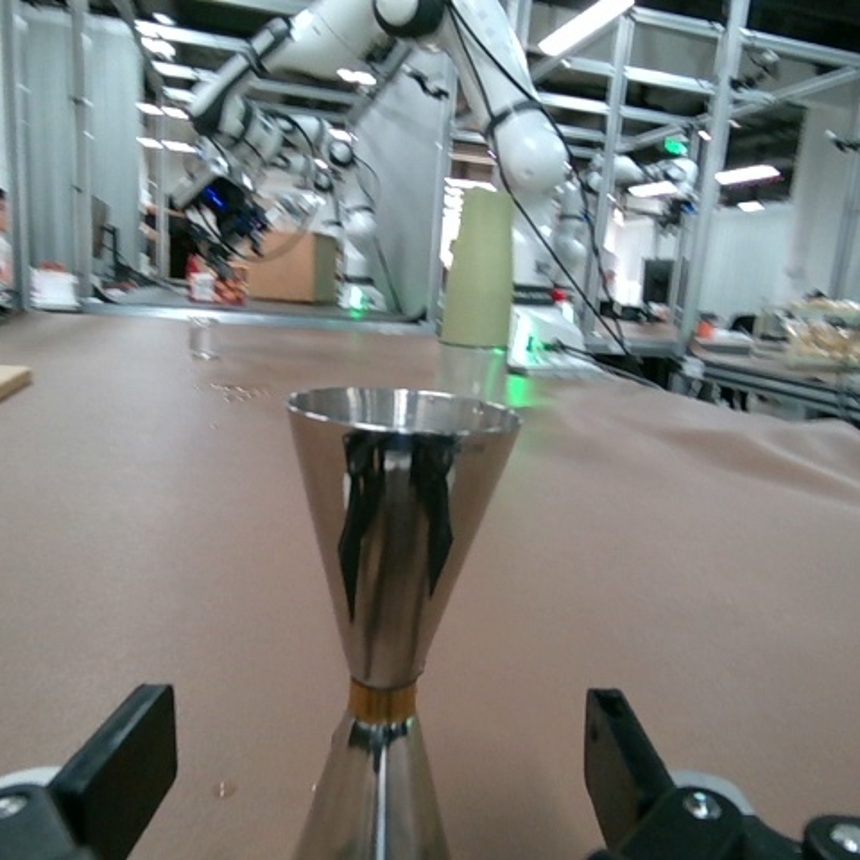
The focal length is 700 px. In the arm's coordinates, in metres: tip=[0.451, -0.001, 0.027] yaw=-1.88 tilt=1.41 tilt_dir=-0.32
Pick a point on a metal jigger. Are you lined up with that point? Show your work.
Metal jigger: pixel (404, 466)
Going straight down, the gripper lands at: (377, 844)
Gap right in the image ≈ 0.003 m
Gap up in the image ≈ -0.022 m, after correcting for the viewing angle (in raw pixels, the point is above the landing spot)
Image right, in the arm's axes = (cos(yaw), sin(yaw)) = (cos(-1.88), sin(-1.88)) = (-0.304, -0.953)
Image up, in the arm's axes = (-sin(yaw), cos(yaw)) = (0.953, -0.304)
Move = gap right × image right + gap up × image up = 0.003 × (-0.304, -0.953) + (-0.022) × (0.953, -0.304) = (-0.022, 0.004) m
New position = tip + move = (0.451, -0.001) + (-0.022, 0.004) = (0.429, 0.003) m
Distance to move = √((-0.022)² + 0.004²) = 0.022 m
Lined up (within 0.02 m)? 0.022 ≥ 0.02, so no
